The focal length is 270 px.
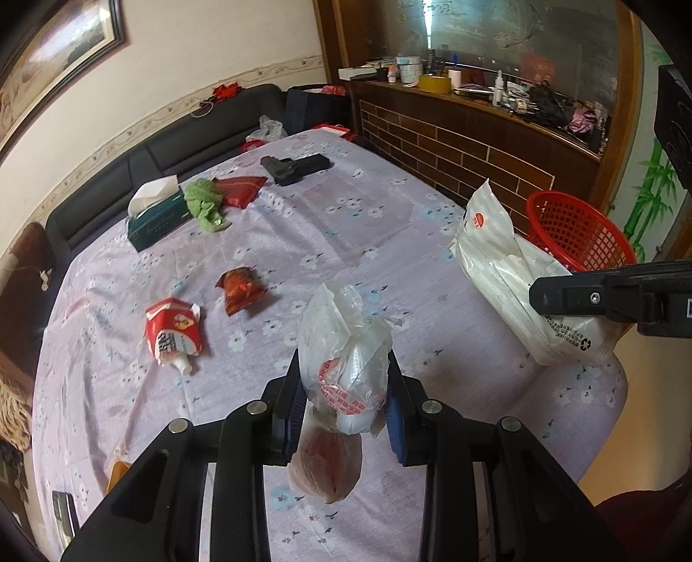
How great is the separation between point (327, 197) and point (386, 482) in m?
0.397

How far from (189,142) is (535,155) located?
1531mm

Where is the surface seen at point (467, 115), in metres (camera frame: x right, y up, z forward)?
(0.346, 0.482, 0.573)

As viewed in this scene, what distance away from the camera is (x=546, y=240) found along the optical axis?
0.246 metres

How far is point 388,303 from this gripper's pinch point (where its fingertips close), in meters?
0.150

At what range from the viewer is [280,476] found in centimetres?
17.4

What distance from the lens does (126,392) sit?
9.00 inches

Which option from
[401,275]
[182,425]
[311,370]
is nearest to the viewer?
[182,425]

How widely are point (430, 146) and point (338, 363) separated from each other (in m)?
0.908

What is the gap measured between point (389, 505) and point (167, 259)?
45.9 cm

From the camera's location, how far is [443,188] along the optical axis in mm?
836

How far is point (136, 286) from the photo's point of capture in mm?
350

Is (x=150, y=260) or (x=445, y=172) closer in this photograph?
(x=150, y=260)

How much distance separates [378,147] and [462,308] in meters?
1.080

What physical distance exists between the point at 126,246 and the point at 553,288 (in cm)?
67.9

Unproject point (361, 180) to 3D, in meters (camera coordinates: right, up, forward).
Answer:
(0.030, 0.188, 0.438)

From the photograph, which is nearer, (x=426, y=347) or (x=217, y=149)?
(x=426, y=347)

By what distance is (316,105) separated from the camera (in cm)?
108.3

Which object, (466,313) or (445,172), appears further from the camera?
(445,172)

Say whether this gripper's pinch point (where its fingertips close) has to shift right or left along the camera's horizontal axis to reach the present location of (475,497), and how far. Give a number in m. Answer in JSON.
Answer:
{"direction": "right", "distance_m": 0.029}

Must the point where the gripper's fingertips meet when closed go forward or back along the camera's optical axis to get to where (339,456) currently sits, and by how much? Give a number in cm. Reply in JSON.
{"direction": "back", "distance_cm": 3.7}

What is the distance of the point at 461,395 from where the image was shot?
0.660ft

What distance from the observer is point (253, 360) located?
24.9 cm

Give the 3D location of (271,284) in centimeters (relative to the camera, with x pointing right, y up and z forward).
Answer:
(-8.8, 0.3, 31.1)

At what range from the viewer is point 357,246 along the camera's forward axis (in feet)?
1.089

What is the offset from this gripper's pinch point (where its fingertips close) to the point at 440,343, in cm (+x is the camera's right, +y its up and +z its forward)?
(9.1, -1.8, 10.6)

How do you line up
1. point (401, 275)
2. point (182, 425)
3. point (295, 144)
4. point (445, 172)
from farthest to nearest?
1. point (445, 172)
2. point (295, 144)
3. point (401, 275)
4. point (182, 425)
